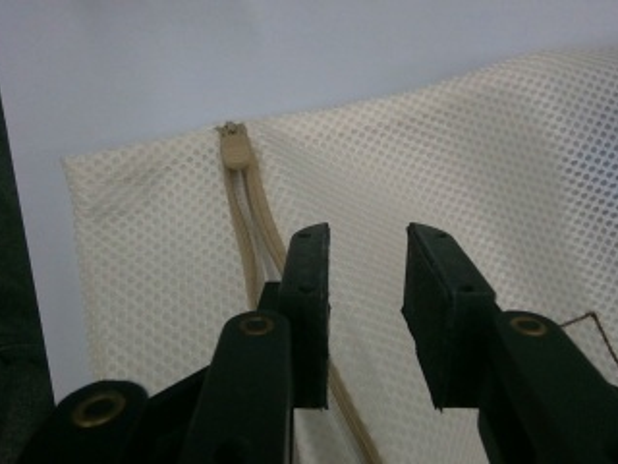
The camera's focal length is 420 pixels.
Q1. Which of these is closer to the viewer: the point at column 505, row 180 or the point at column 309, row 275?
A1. The closer one is the point at column 309, row 275.

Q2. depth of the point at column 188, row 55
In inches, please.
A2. 8.0 in, roughly.

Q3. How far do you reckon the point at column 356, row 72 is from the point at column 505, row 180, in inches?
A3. They're about 3.6 in apart.

